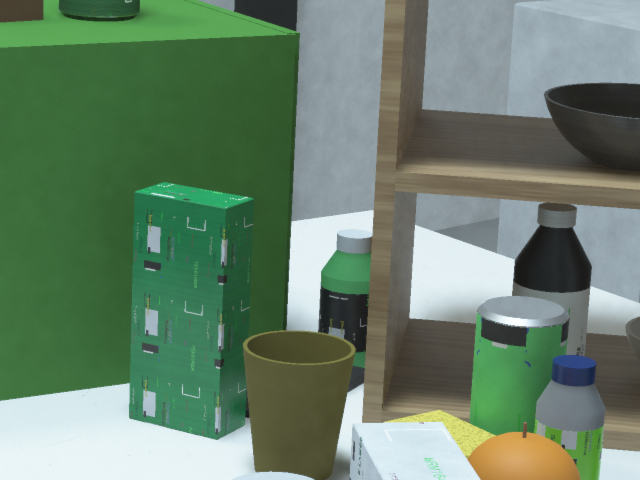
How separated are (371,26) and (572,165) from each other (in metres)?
3.878

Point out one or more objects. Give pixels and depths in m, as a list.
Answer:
- can (514,360): 1.456 m
- box (190,308): 1.523 m

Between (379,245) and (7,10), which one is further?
(7,10)

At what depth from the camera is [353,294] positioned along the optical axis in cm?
169.7

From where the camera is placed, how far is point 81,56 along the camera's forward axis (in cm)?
156.2

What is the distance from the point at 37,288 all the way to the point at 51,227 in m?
0.049

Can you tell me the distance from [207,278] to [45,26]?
26.7cm

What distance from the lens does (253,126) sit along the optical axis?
1.653 metres

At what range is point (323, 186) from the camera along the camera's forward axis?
5.424 meters

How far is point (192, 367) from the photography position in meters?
1.533

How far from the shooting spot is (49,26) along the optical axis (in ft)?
5.354

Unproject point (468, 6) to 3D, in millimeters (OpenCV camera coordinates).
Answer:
(408, -641, 5669)

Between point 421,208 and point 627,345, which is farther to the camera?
point 421,208

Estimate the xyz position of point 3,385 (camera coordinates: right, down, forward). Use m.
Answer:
(-0.245, 0.112, 1.596)

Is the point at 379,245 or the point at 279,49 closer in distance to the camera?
the point at 379,245

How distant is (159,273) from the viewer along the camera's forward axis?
1530mm

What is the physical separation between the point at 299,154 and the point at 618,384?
3.702 m

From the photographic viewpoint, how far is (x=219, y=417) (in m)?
1.532
